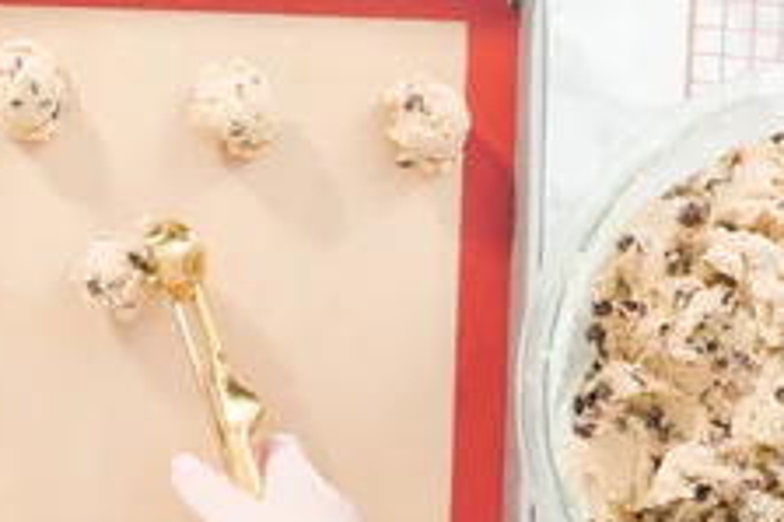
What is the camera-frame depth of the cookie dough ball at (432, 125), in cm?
87.8
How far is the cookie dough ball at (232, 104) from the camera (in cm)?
87.5
